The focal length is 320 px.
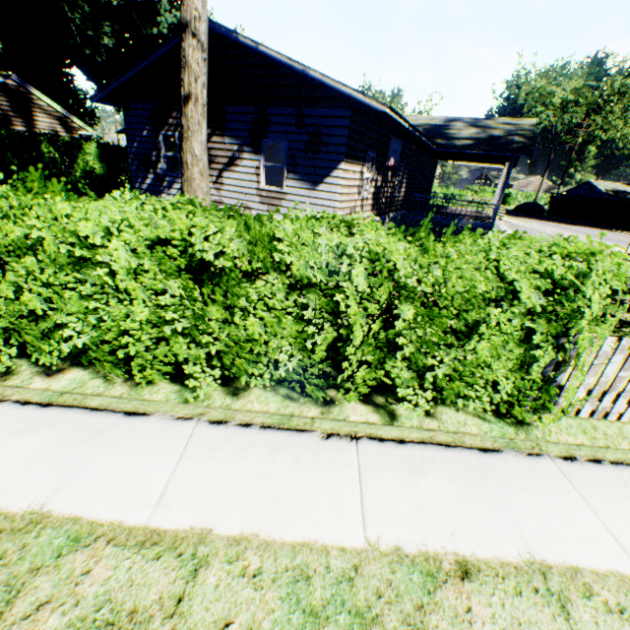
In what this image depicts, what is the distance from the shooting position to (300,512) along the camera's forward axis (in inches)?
107

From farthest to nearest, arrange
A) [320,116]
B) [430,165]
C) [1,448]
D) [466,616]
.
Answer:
[430,165] > [320,116] > [1,448] > [466,616]

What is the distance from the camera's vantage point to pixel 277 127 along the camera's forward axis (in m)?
10.4

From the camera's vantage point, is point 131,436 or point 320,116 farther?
point 320,116

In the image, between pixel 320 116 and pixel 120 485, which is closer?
pixel 120 485

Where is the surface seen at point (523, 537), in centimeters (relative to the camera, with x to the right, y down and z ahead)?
(179, 192, 271)

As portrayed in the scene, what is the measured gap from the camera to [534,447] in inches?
145

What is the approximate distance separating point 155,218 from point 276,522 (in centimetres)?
315

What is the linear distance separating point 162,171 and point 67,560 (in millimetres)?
14256

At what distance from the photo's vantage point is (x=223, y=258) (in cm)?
339

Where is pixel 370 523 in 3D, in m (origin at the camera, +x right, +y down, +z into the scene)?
(0.48, 1.78, 2.70)

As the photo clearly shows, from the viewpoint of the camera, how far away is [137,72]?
1159 cm

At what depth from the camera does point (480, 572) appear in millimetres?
2430

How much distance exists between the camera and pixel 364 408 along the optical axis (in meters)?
4.17

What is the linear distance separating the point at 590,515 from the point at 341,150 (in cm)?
987

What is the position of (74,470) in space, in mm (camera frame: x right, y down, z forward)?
(-2189, 1410, 2865)

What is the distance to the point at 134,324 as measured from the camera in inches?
138

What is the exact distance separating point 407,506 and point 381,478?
0.32 m

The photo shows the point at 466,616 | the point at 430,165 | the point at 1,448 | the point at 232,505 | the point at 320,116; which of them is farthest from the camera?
the point at 430,165

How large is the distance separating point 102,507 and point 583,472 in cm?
475

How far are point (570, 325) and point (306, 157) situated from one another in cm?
887

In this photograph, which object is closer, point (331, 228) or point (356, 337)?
point (356, 337)

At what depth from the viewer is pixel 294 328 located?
140 inches
